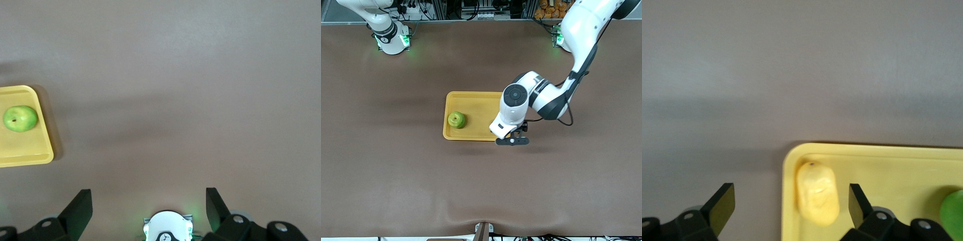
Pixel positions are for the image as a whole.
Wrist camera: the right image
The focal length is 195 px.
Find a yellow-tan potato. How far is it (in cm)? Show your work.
Position in the image: (816, 195)
Endpoints: (815, 162), (820, 225)
Span in pixels = √((820 - 815)² + (225 - 162)²) = 63 px
Actual span ≈ 7.9 cm
Distance from the camera = focal length × actual span / span in pixels = 195 × 7.9 / 63 = 24.5 cm
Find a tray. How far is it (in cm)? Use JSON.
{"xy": [883, 166], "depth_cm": 26.0}
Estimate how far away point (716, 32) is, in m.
0.243
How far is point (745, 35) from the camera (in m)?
0.241
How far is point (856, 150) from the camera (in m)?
0.254
